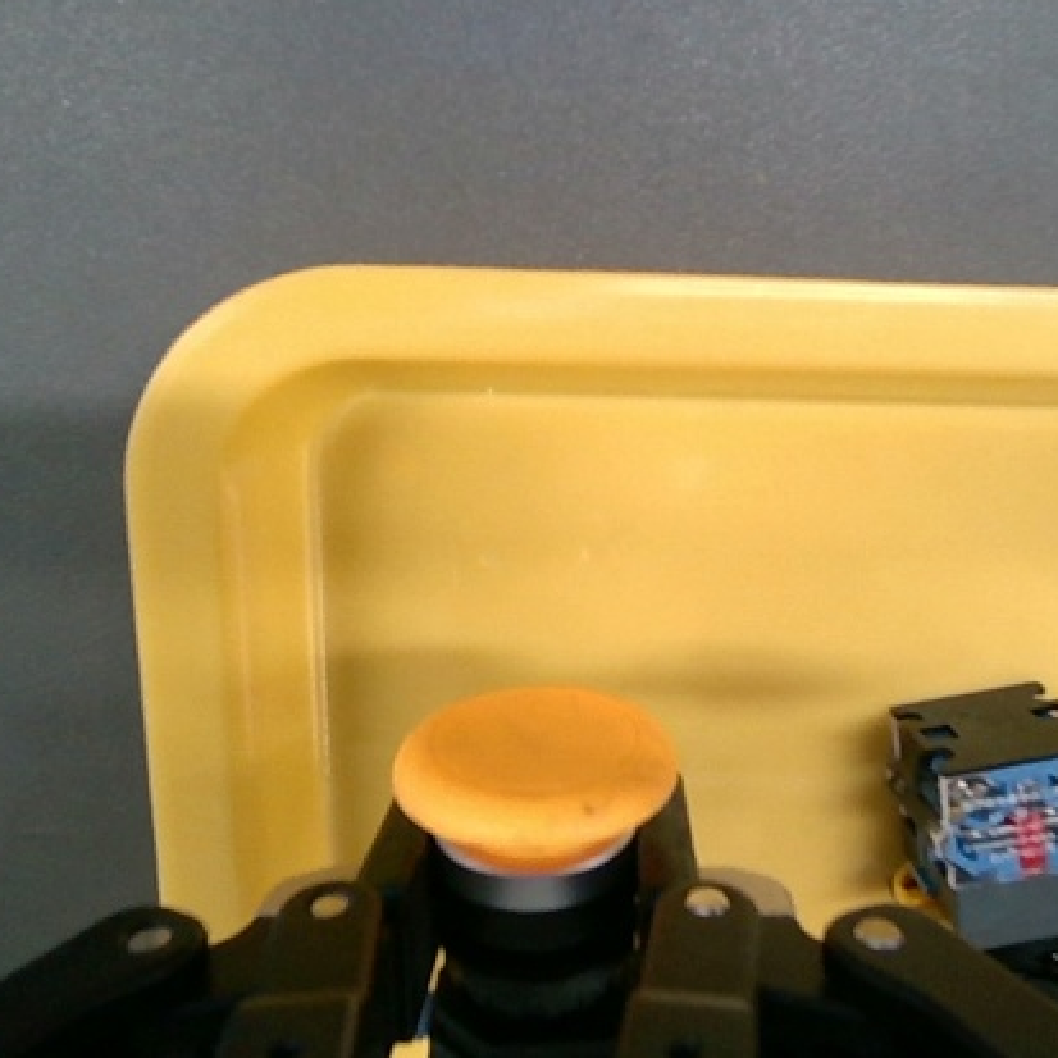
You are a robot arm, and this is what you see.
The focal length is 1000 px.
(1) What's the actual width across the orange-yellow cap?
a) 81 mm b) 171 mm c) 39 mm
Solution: c
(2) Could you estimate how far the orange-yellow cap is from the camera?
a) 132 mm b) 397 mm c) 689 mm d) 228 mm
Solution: a
